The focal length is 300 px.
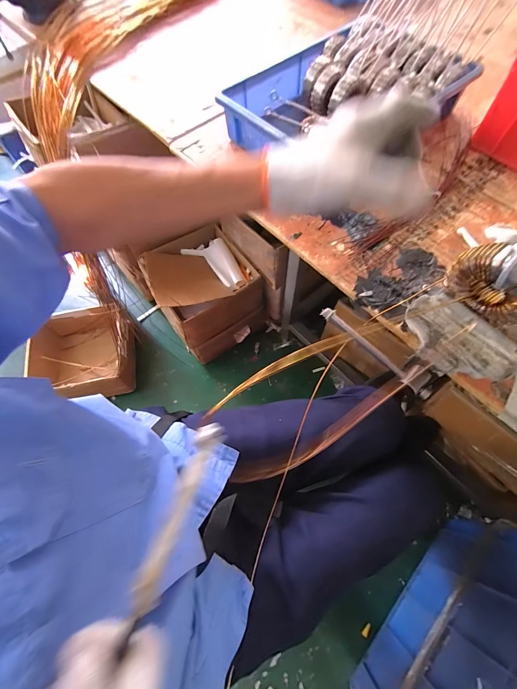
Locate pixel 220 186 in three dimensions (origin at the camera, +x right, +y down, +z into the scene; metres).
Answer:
(-0.035, -0.149, 0.282)

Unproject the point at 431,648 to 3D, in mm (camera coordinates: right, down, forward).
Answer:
(392, 691, 682)

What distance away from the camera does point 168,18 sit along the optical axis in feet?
2.820

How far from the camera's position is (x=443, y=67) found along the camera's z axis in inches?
21.24

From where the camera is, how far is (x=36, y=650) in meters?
0.190

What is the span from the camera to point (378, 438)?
490mm

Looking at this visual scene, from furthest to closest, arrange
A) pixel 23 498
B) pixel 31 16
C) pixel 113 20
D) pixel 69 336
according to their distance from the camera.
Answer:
1. pixel 69 336
2. pixel 31 16
3. pixel 113 20
4. pixel 23 498

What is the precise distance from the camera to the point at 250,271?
41.58 inches

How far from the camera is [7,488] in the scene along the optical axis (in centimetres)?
22.3

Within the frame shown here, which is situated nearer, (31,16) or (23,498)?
(23,498)

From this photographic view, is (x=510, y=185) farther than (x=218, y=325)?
No

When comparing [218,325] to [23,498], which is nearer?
[23,498]

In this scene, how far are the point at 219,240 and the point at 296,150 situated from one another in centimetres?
87.8

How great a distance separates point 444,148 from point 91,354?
4.327 ft

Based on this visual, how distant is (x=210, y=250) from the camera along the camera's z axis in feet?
3.627

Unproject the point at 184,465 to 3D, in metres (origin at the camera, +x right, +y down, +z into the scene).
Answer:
(-0.106, 0.172, 0.428)

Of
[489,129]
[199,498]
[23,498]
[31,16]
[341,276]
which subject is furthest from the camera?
[31,16]

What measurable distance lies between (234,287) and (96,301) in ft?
2.563

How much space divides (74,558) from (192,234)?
1.036 m

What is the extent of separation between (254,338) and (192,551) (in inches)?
39.80

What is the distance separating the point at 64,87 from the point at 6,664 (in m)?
1.107

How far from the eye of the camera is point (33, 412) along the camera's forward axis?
0.246 metres

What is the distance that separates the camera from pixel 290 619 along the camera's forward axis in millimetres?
378
